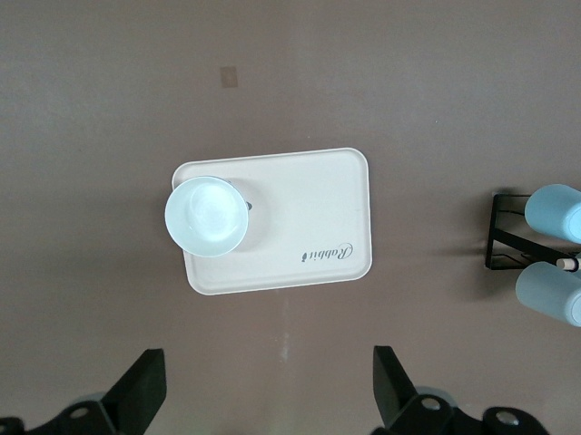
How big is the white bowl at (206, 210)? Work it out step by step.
True span: about 12.0 cm
Edges: (165, 216), (248, 216)
Apparent span = 248 - 165 = 83 px
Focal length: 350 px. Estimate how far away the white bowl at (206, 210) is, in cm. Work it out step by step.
Depth = focal length * true span / apparent span = 350 * 12.0 / 83 = 50.6 cm
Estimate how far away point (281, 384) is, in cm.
64.3
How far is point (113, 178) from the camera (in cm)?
54.7
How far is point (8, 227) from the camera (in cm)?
55.5
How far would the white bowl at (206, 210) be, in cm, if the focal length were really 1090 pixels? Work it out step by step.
Depth = focal length * true span / apparent span = 1090 * 12.0 / 83 = 157.6 cm
